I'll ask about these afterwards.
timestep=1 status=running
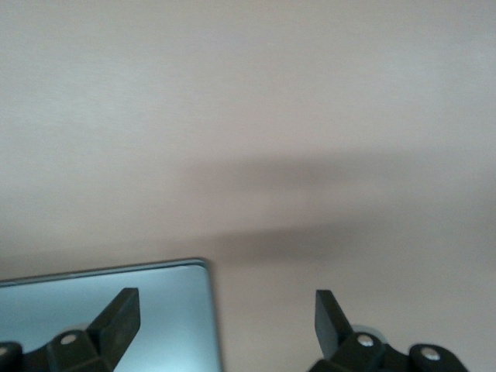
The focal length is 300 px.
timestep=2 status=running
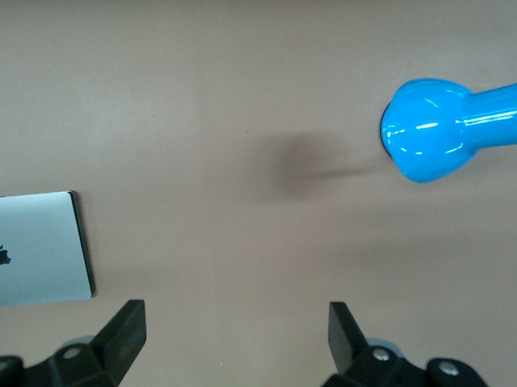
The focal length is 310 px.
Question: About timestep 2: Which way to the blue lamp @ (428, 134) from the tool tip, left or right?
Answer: right

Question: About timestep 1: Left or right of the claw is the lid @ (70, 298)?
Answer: left

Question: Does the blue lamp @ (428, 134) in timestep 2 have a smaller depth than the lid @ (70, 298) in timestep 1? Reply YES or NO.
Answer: NO

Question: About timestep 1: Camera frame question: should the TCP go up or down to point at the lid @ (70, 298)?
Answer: down

